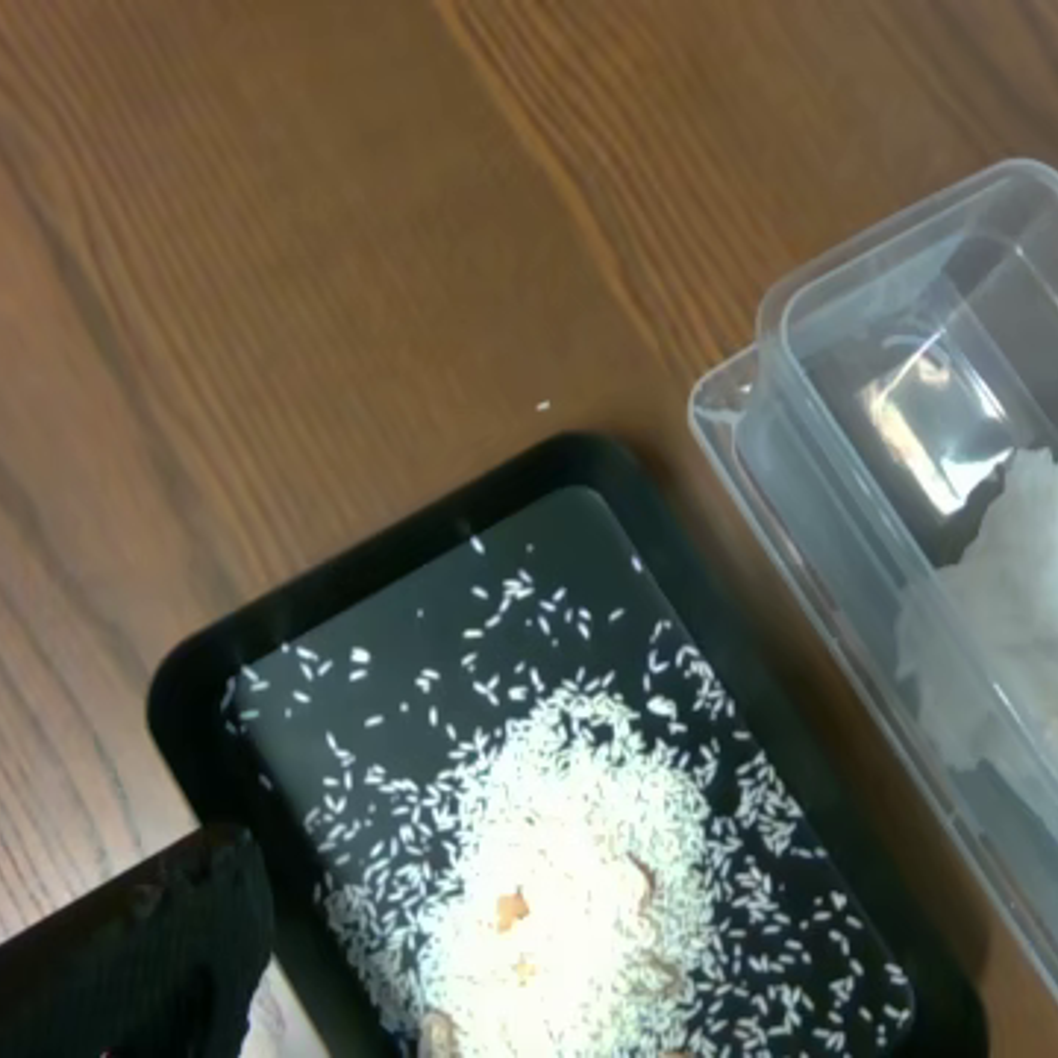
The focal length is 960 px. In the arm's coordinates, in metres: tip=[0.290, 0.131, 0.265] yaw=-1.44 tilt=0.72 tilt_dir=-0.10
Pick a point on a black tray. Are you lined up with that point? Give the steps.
Black tray: pixel (571, 498)
Spot straight below the gripper: (518, 791)
Offset right in the picture ~ 0.017 m
Offset up in the picture ~ 0.114 m
Picture right, in the arm's axes = (cos(yaw), sin(yaw)) = (cos(-1.44), sin(-1.44)) = (0.130, -0.991)
Picture up, in the arm's axes = (-sin(yaw), cos(yaw)) = (0.991, 0.130)
Move = offset right * picture right + offset up * picture up = 0.017 * (0.130, -0.991) + 0.114 * (0.991, 0.130) = (0.115, -0.002) m
Target = tip + move = (0.290, 0.131) + (0.115, -0.002) = (0.405, 0.129) m
Distance to move = sqrt(0.115**2 + (-0.002)**2) = 0.115 m
Lined up (within 0.02 m)? 0.115 >= 0.02, so no
